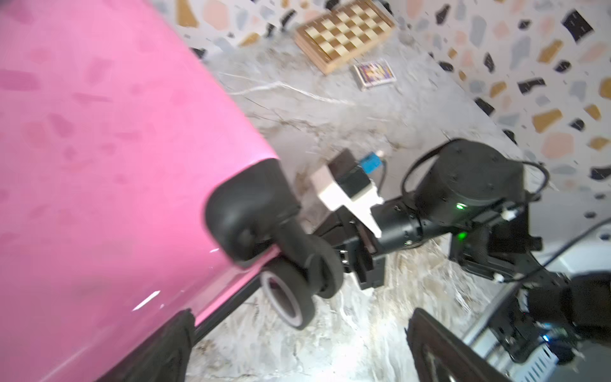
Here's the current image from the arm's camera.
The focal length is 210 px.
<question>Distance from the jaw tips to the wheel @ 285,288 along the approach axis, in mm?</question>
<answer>about 45 millimetres</answer>
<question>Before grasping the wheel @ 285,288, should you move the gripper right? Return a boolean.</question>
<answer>false</answer>
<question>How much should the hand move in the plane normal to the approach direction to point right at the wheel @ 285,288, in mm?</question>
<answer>12 millimetres to the left, then 34 millimetres down</answer>
